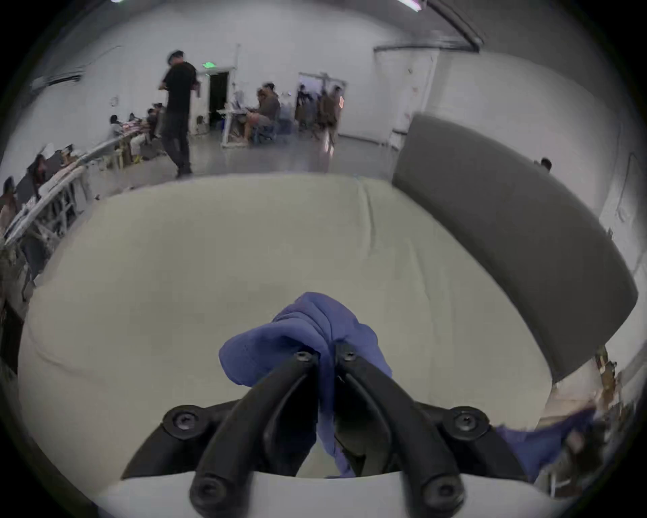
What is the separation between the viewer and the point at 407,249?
25.22 inches

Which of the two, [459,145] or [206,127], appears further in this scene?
[206,127]

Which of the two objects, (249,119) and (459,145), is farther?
(249,119)

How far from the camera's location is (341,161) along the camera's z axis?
3.453 m

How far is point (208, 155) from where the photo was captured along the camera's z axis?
2.684 meters

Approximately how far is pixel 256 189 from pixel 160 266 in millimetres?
523

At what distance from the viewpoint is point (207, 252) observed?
46.7 centimetres

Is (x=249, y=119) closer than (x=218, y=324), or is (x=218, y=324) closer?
(x=218, y=324)

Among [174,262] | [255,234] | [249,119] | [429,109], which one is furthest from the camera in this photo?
[429,109]

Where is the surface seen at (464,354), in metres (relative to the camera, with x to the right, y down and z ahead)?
(0.360, 0.245, 0.367)

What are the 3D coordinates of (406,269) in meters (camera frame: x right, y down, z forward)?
(0.258, 0.030, 0.562)

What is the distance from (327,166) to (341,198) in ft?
8.116

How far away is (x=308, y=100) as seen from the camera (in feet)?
16.244

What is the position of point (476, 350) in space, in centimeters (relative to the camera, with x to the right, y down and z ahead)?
(41.8, 24.9, 37.7)

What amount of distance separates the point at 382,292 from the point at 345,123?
24.549ft

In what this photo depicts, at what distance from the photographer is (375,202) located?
88.1 cm

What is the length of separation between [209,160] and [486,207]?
3.508m

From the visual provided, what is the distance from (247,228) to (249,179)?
16.80 inches

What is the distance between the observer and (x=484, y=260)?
2.159 feet

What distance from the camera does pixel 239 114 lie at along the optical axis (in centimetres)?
284.5

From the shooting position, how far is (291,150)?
3.474 m

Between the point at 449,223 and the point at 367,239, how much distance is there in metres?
0.530

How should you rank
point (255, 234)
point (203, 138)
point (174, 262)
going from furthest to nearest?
point (203, 138), point (255, 234), point (174, 262)
